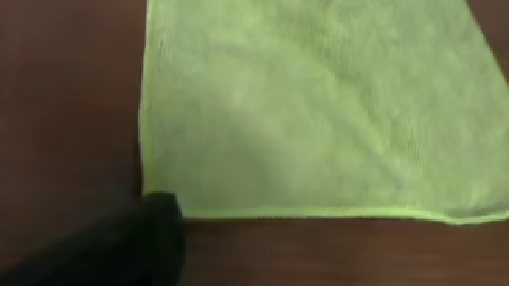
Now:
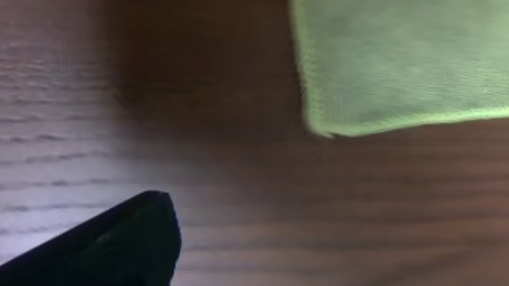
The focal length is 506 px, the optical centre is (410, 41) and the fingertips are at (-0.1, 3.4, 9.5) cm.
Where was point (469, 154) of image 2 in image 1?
[294, 252]
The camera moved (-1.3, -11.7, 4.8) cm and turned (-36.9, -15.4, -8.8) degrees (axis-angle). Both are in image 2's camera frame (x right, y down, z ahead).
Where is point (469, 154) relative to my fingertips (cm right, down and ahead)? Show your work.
In image 1: (294, 252)
Lens distortion: small
Corrected for the turn = (294, 252) rotated by (36.9, 15.4, 8.8) degrees = (434, -98)
Parallax in y = -98 − 154 = -252 px
Pixels from centre = -98 − 41 = -139 px
Depth = (focal length × move down − pixels from centre × move ahead) ÷ parallax = (506 × (-11.7) − (-139) × 4.8) ÷ (-252) = (-5920.2 − (-667.2)) ÷ (-252) = -5253 ÷ (-252) = 20.8 cm
Right of the camera = (x − centre x) × depth ÷ focal length = (469 − 410) × 20.8 ÷ 506 = 2.4 cm
Down from the camera = (y − centre y) × depth ÷ focal length = (154 − 41) × 20.8 ÷ 506 = 4.6 cm
From the fingertips = (right, down, depth) − fingertips = (2.4, 4.6, 20.8) − (-0.1, 3.4, 9.5) = (2.5, 1.2, 11.3) cm
Would the fingertips close on that exact spot? no
